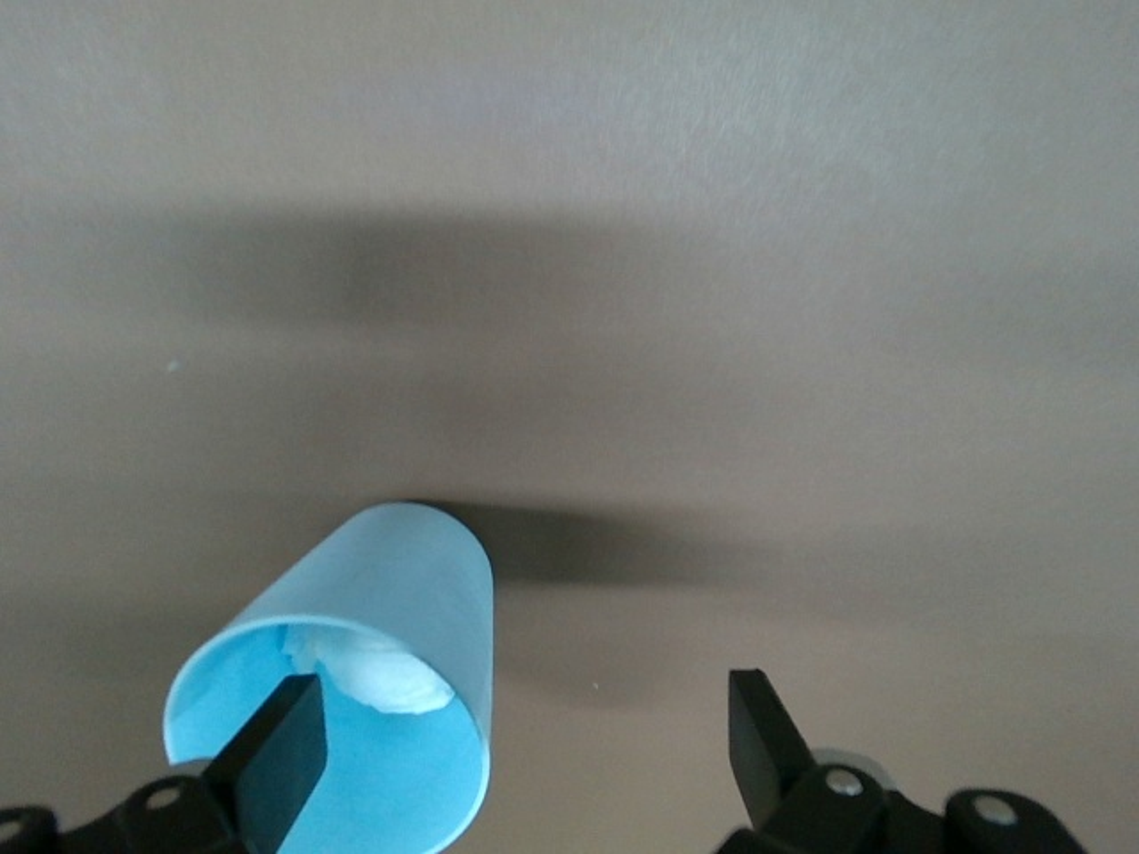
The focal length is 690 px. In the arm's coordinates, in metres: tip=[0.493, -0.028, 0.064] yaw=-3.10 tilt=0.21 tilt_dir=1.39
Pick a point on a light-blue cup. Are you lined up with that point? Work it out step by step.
Light-blue cup: pixel (385, 609)
Where the gripper would land: (548, 543)
Gap right in the picture ≈ -0.032 m
Gap up in the picture ≈ 0.020 m (measured in the arm's xy plane; from this camera angle, the point appears below the landing spot)
Picture right, in the arm's axes = (cos(yaw), sin(yaw)) = (cos(-3.10), sin(-3.10)) = (-0.999, -0.042)
Picture up, in the arm's axes = (-sin(yaw), cos(yaw)) = (0.042, -0.999)
Move = gap right · picture right + gap up · picture up = -0.032 · (-0.999, -0.042) + 0.020 · (0.042, -0.999) = (0.033, -0.019) m
New position = tip + move = (0.493, -0.028) + (0.033, -0.019) = (0.526, -0.047) m
Distance to move = √(0.033² + (-0.019)²) = 0.038 m
Lined up (within 0.02 m)? 0.038 ≥ 0.02, so no
